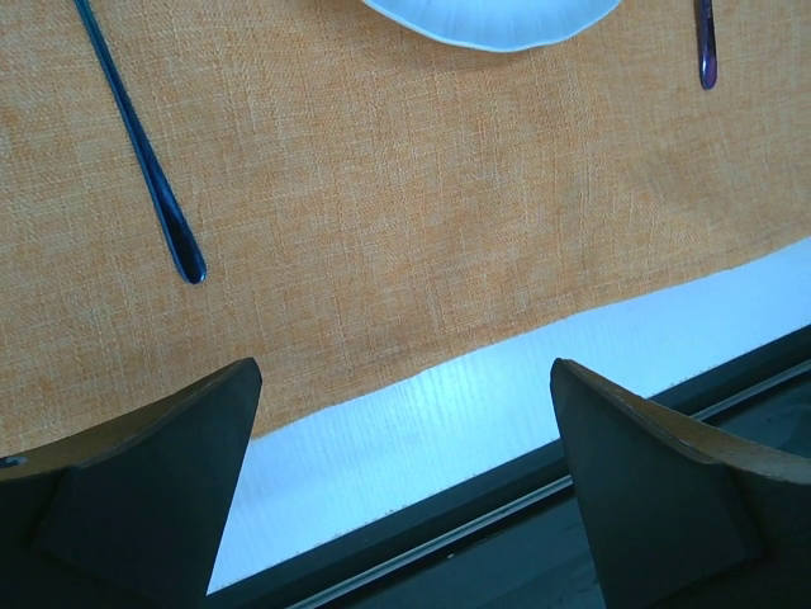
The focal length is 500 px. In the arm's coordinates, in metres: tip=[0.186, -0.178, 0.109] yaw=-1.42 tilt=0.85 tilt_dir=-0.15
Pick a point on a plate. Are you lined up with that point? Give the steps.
Plate: pixel (497, 26)
Going straight down, the gripper lands at: (344, 332)
Gap right in the picture ≈ 0.062 m
Gap up in the picture ≈ 0.135 m
Picture right, in the arm's axes = (cos(yaw), sin(yaw)) = (cos(-1.42), sin(-1.42)) = (0.150, -0.989)
Picture up, in the arm's axes = (-sin(yaw), cos(yaw)) = (0.989, 0.150)
Move = gap right × picture right + gap up × picture up = 0.062 × (0.150, -0.989) + 0.135 × (0.989, 0.150) = (0.143, -0.041) m
Goal = tip + move = (0.186, -0.178) + (0.143, -0.041) = (0.329, -0.219) m
Length of the move = √(0.143² + (-0.041)²) = 0.149 m
Lined up (within 0.02 m)? 0.149 ≥ 0.02, so no
